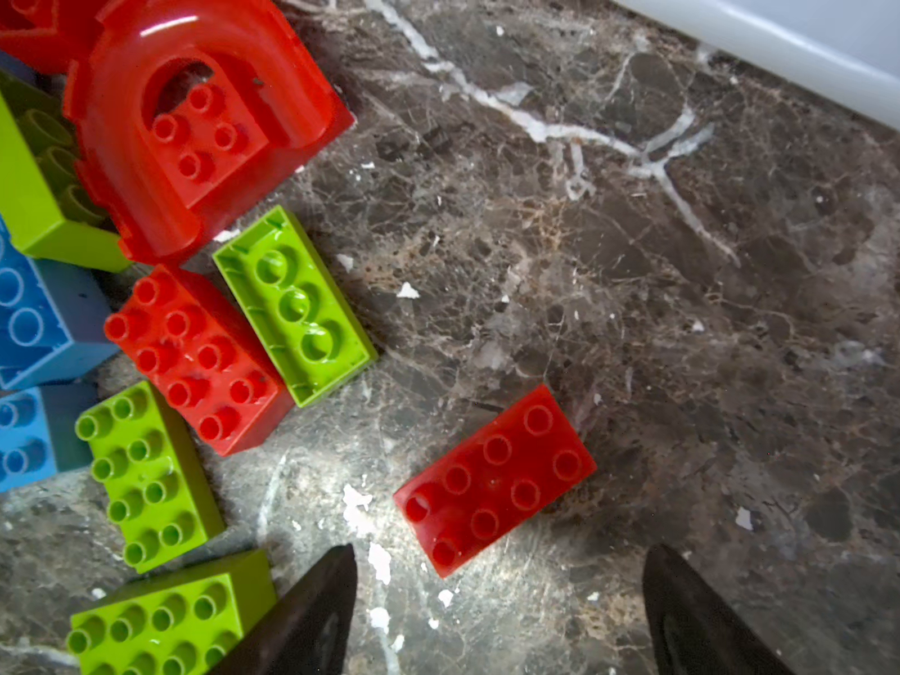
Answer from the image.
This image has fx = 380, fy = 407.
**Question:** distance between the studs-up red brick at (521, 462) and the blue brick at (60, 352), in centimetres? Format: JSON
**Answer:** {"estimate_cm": 17.0}

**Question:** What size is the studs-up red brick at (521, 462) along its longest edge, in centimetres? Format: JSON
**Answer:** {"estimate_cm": 6.1}

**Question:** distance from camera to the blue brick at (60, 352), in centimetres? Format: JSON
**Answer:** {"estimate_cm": 13.7}

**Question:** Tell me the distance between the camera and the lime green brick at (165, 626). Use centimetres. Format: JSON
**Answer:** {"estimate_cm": 13.3}

